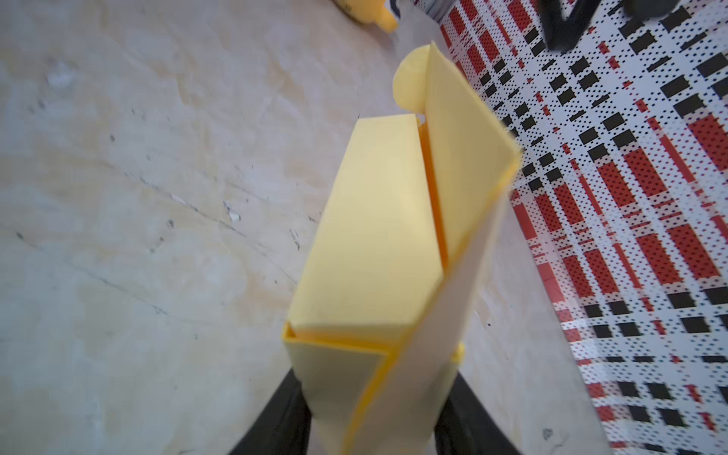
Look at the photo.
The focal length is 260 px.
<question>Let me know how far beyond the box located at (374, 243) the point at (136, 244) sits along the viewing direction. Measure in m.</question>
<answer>Approximately 0.067 m</answer>
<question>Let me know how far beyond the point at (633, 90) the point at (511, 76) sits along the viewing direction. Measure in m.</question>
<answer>Approximately 0.143 m</answer>
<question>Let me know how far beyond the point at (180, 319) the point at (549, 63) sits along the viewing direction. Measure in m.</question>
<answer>Approximately 0.334 m</answer>
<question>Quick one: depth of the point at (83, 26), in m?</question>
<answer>Approximately 0.167 m</answer>
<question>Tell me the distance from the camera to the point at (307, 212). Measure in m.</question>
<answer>Approximately 0.213 m</answer>
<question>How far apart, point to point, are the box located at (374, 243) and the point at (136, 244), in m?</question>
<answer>Approximately 0.147 m</answer>
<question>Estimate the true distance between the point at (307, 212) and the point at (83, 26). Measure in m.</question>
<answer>Approximately 0.182 m</answer>
